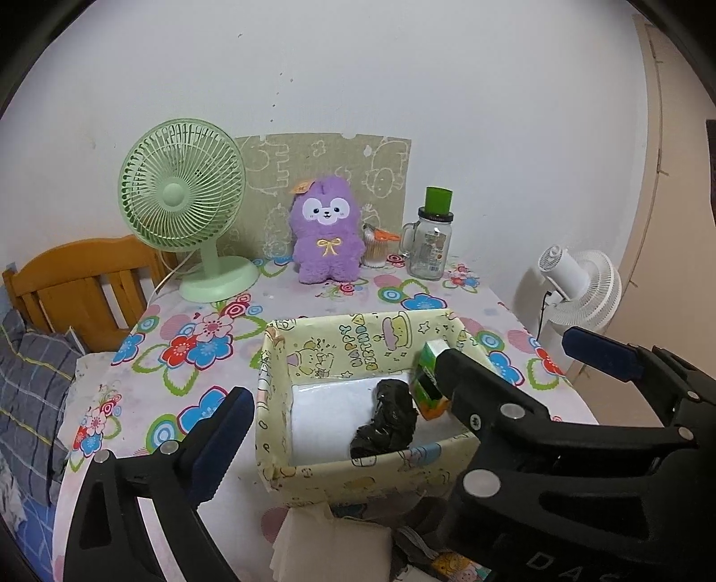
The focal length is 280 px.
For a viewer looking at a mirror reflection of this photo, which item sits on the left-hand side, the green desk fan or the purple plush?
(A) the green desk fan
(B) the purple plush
B
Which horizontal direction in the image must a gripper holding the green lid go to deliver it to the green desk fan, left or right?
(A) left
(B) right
A
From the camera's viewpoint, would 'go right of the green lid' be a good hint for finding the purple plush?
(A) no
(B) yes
A
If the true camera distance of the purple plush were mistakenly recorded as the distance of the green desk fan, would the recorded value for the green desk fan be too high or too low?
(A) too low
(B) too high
B
